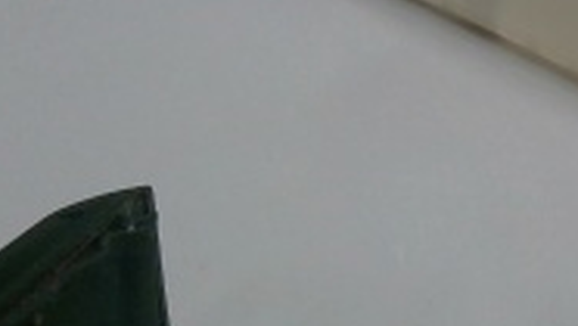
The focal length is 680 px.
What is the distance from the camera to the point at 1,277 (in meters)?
0.07

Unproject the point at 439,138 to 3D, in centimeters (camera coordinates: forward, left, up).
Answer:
(27.3, -6.2, 1.0)

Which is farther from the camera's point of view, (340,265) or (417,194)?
(417,194)

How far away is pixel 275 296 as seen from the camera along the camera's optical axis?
0.20m

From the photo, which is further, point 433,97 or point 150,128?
point 433,97

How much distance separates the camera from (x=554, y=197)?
0.25 meters

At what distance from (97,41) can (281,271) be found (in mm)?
144

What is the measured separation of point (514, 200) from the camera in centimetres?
24.6

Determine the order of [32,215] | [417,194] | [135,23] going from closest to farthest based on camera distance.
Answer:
[32,215]
[417,194]
[135,23]

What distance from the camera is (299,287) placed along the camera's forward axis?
0.668ft

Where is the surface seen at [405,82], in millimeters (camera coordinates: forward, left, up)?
(305, -53, 37)

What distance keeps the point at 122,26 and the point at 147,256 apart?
241 millimetres

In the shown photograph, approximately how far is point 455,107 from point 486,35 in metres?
0.08

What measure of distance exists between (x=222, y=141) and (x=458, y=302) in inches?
4.14

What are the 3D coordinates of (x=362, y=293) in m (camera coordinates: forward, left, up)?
(0.204, -0.023, -0.040)

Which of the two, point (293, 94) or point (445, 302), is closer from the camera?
point (445, 302)

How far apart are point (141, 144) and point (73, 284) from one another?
0.18 meters

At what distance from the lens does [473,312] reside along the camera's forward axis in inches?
7.93

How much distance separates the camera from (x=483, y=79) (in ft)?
1.03

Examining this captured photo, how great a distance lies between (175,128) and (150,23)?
0.08 meters

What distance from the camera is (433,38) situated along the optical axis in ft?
1.12

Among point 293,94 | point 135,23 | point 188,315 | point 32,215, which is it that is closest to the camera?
point 188,315

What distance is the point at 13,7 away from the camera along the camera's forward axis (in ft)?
1.03
